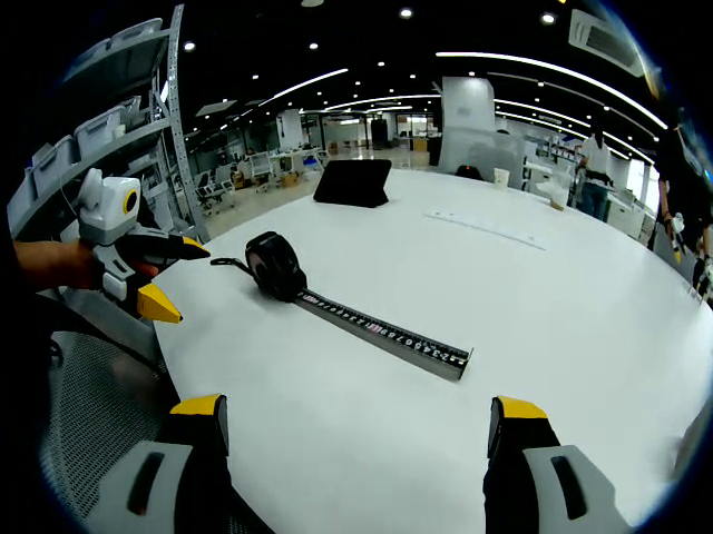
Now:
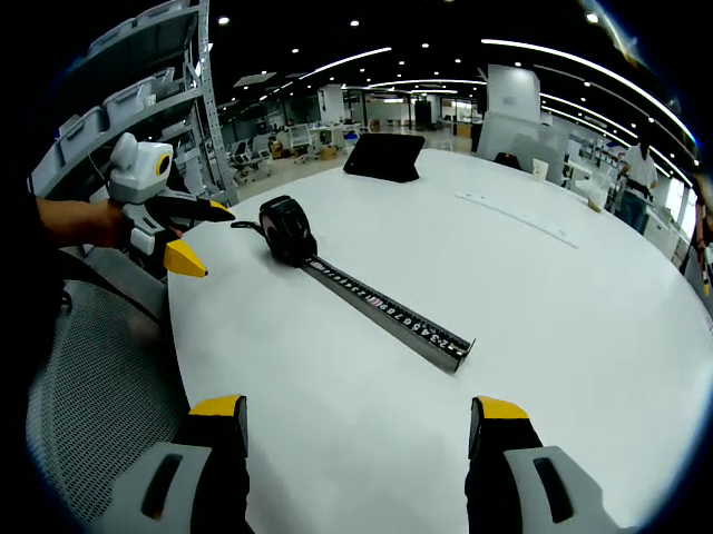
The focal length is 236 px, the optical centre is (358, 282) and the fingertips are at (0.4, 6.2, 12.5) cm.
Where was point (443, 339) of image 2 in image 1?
[444, 353]
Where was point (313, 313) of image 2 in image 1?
[310, 346]
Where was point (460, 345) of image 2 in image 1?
[460, 355]
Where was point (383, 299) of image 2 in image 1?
[382, 325]
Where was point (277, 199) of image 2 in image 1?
[264, 236]
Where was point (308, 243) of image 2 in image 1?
[298, 277]
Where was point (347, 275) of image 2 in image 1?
[342, 306]
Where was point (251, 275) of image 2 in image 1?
[240, 313]
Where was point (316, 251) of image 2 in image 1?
[306, 285]
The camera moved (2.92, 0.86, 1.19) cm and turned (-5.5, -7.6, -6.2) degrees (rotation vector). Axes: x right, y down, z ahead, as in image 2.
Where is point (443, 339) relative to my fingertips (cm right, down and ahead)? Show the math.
In image 1: (444, 353)
Lens distortion: small
Without the rotation = (444, 353) rotated by (5.5, 7.6, 6.2) degrees = (471, 343)
Parallax in x = 471 − 443 = 28 px
Pixels from centre = 471 − 358 = 113 px
Depth = (focal length × move right − pixels from centre × move ahead) / parallax = (236 × 2.92 − 113 × 1.19) / 28 = (689.12 − 134.47) / 28 = 554.65 / 28 = 19.8 cm
Right of the camera ≈ 7.6 cm
Down from the camera ≈ 5.1 cm
Offset = (right, down, depth) − fingertips = (7.6, 5.1, 19.8) − (0.4, 6.2, 12.5) = (7.2, -1.1, 7.3) cm
Between the fingers? no
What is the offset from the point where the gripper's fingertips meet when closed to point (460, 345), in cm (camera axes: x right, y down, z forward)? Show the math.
In image 1: (460, 355)
Lens distortion: too large to triangulate
Depth by eye ≈ 18.3 cm
Right of the camera ≈ 8.6 cm
Down from the camera ≈ 5.4 cm
Offset = (right, down, depth) − fingertips = (8.6, 5.4, 18.3) − (0.4, 6.2, 12.5) = (8.2, -0.8, 5.8) cm
Between the fingers? no
